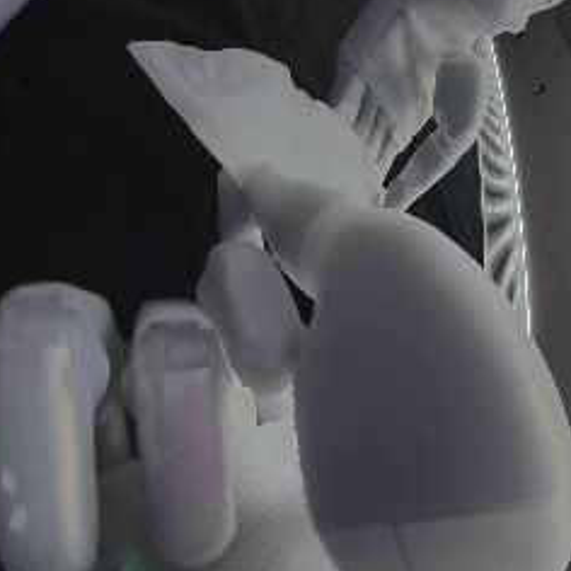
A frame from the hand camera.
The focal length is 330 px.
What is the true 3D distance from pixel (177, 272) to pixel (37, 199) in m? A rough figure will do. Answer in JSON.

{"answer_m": 0.28}

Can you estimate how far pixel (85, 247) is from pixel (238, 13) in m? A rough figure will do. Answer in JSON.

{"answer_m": 0.62}

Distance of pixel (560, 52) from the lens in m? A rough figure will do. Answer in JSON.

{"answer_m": 1.35}

